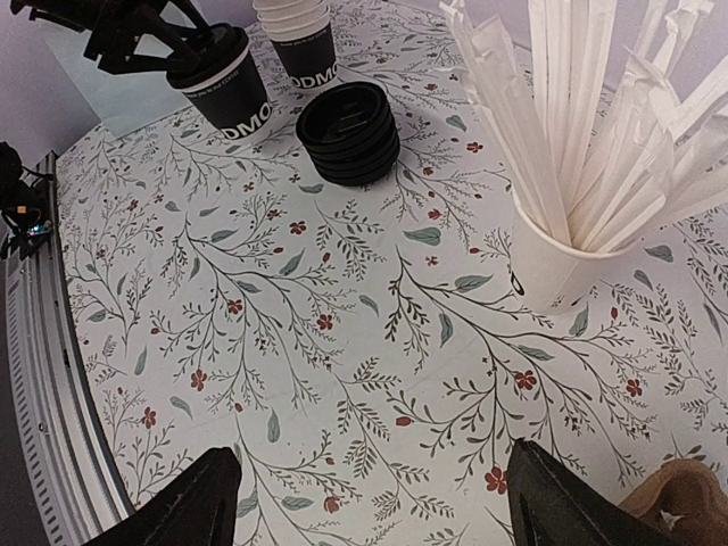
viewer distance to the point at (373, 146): 33.2 cm
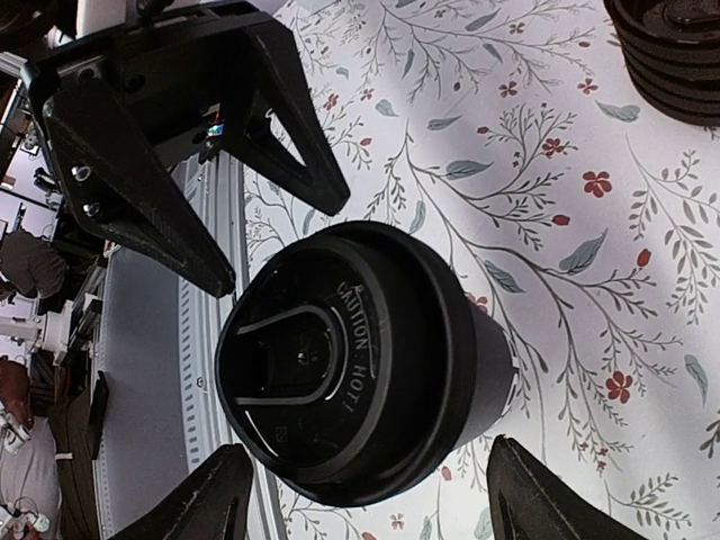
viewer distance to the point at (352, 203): 28.4 cm
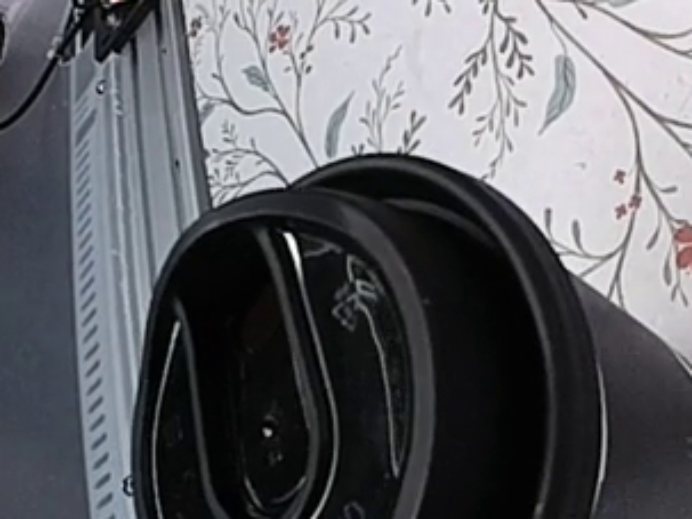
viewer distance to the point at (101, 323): 41.8 cm
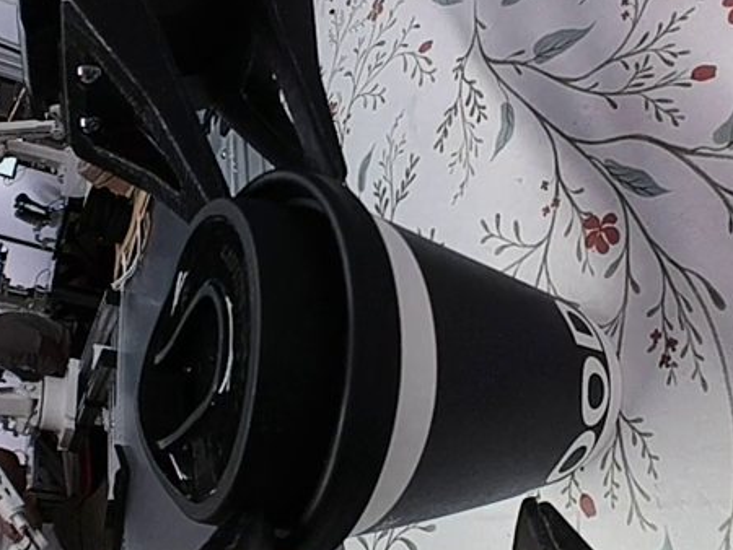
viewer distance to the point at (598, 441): 15.3 cm
